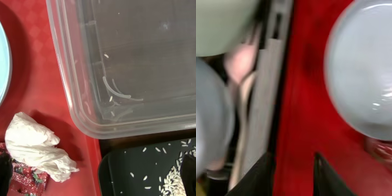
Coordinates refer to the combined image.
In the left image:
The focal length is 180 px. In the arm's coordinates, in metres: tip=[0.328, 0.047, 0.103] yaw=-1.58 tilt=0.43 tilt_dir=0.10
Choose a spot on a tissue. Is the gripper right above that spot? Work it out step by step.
Tissue: at (35, 144)
Spot straight below the gripper: (101, 128)
Gap right in the picture ≈ -0.066 m
Gap up in the picture ≈ -0.014 m
Picture right, in the arm's axes = (cos(yaw), sin(yaw)) = (cos(-1.58), sin(-1.58)) = (-0.009, -1.000)
Picture up, in the arm's axes = (-sin(yaw), cos(yaw)) = (1.000, -0.009)
Move = gap right * picture right + gap up * picture up = -0.066 * (-0.009, -1.000) + (-0.014) * (1.000, -0.009) = (-0.013, 0.066) m
Target = tip + move = (0.328, 0.047) + (-0.013, 0.066) = (0.315, 0.113) m
Distance to move = sqrt((-0.013)^2 + 0.066^2) = 0.067 m
Lined up (within 0.02 m)? 0.067 >= 0.02, so no
